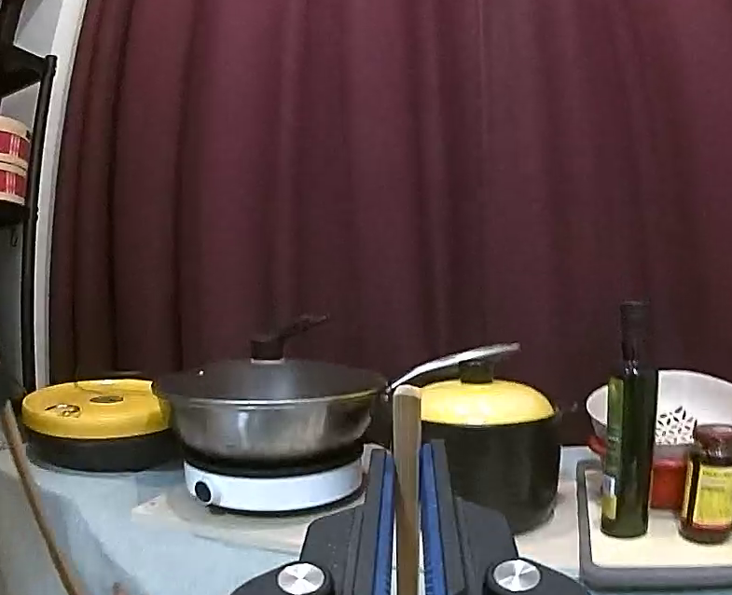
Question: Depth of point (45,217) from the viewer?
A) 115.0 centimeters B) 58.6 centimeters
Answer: A) 115.0 centimeters

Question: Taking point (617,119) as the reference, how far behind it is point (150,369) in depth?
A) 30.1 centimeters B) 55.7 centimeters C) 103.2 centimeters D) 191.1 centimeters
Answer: A) 30.1 centimeters

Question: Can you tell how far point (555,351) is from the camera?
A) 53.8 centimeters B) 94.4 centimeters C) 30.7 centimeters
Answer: B) 94.4 centimeters

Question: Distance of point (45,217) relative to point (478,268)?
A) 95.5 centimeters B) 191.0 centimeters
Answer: A) 95.5 centimeters

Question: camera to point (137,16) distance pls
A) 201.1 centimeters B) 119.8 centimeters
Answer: B) 119.8 centimeters

